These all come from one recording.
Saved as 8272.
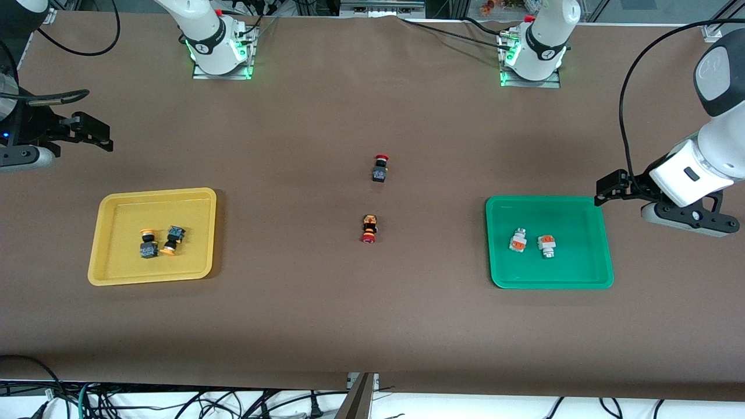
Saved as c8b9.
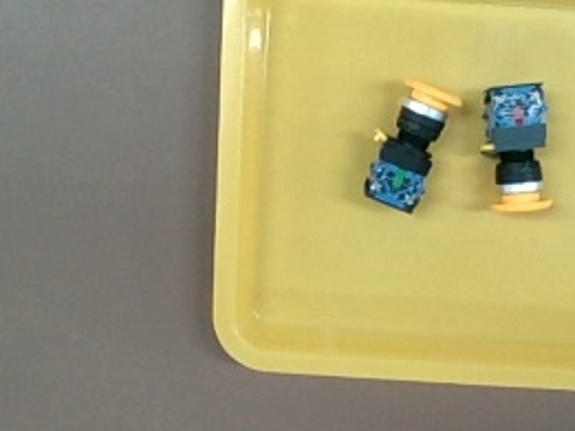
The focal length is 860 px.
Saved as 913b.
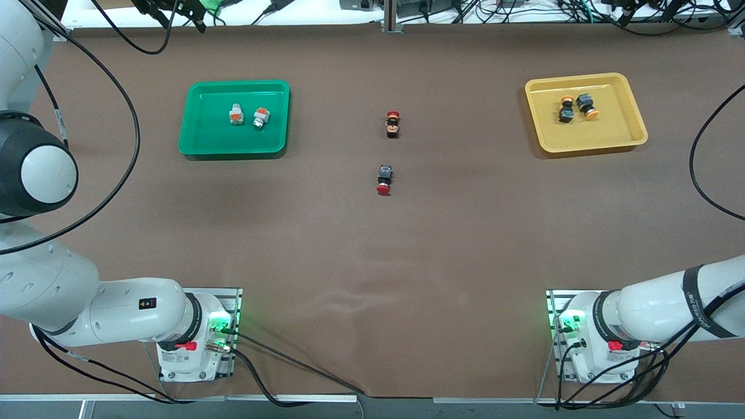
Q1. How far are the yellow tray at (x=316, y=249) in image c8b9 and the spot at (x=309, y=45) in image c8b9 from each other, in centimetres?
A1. 13.1 cm

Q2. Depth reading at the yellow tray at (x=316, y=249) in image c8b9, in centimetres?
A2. 56.7 cm

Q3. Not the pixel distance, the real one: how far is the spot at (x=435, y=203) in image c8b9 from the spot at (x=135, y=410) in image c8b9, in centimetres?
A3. 24.9 cm

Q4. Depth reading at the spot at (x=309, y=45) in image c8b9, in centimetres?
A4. 55.0 cm

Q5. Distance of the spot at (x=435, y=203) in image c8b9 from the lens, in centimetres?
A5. 55.8 cm

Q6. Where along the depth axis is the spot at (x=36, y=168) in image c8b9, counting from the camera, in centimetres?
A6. 57.1 cm

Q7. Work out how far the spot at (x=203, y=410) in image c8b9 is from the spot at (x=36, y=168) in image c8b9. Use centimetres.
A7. 19.6 cm

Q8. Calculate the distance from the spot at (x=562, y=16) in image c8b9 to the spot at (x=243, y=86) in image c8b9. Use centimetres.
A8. 20.5 cm

